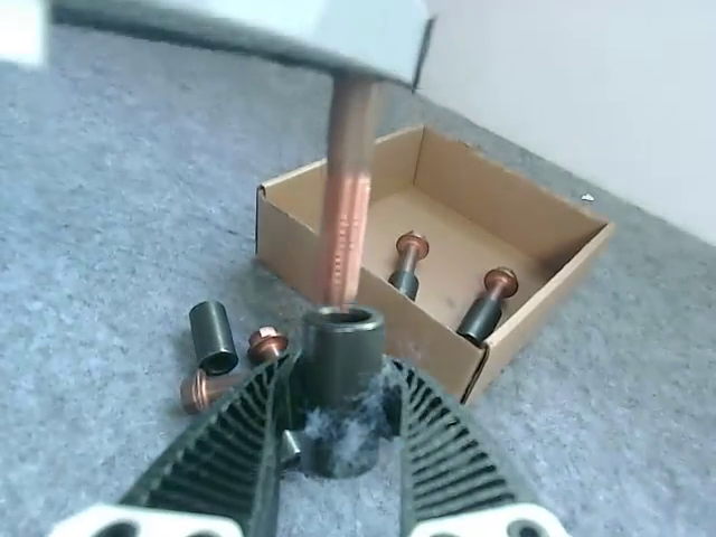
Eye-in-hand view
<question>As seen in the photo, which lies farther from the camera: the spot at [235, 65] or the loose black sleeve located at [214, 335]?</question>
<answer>spot at [235, 65]</answer>
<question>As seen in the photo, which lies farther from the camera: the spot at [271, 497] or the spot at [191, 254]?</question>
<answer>spot at [191, 254]</answer>
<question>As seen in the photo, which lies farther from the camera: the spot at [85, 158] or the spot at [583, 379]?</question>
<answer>spot at [85, 158]</answer>
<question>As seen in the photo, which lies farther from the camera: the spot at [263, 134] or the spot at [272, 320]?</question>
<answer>spot at [263, 134]</answer>
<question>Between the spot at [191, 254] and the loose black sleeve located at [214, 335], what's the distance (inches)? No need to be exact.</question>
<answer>3</answer>
